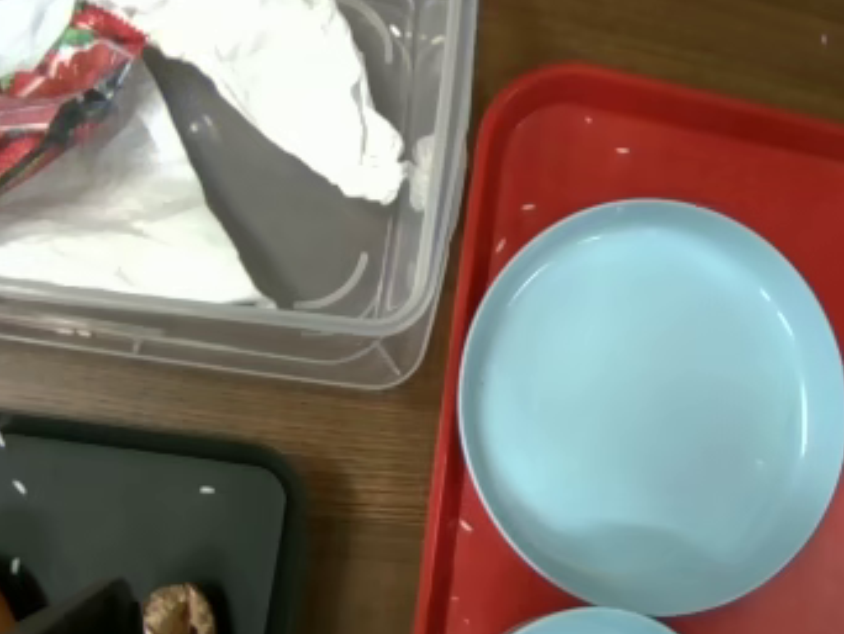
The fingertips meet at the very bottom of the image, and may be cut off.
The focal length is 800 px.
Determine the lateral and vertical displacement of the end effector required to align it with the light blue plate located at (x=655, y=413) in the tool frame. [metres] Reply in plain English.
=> To line the gripper up with the light blue plate located at (x=655, y=413) in its own frame, it should move 0.054 m right and 0.123 m down.
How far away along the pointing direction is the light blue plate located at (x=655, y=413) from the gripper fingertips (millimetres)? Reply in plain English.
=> The remaining forward travel before the fingers are even with the light blue plate located at (x=655, y=413) is 249 mm.
